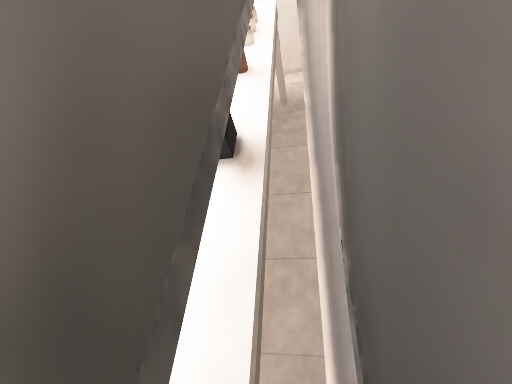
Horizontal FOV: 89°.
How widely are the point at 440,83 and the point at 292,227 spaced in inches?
56.92

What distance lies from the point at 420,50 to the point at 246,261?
565 millimetres

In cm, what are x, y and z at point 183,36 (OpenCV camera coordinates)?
(-1.8, -3.9, 6.5)

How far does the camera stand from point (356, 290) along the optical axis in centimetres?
43.1

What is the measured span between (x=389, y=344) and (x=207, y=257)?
48.8 cm

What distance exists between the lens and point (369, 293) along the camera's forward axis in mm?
323

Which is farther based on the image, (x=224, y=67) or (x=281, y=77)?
(x=281, y=77)

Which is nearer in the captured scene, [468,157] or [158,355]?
[158,355]

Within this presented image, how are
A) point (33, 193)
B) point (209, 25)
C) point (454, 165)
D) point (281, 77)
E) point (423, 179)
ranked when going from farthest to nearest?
point (281, 77) > point (423, 179) > point (454, 165) > point (209, 25) > point (33, 193)

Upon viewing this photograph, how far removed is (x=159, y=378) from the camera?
2.41 inches

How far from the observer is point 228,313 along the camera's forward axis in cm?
56.7

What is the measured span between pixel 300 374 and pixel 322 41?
133.8 cm

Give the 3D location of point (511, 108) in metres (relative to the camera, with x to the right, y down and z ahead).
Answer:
(0.078, -0.026, 0.079)

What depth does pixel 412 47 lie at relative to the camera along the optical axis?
0.146 m

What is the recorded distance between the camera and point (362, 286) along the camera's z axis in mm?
370

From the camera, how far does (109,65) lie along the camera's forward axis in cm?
3.9

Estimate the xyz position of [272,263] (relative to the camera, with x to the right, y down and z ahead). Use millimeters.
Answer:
(90, 392, 1423)

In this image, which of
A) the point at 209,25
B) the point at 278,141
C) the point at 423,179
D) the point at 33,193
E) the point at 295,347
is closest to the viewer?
the point at 33,193

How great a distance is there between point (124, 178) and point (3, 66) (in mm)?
19

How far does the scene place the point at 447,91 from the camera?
0.374 feet

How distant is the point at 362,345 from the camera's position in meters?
0.411

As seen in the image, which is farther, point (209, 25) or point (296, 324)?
point (296, 324)
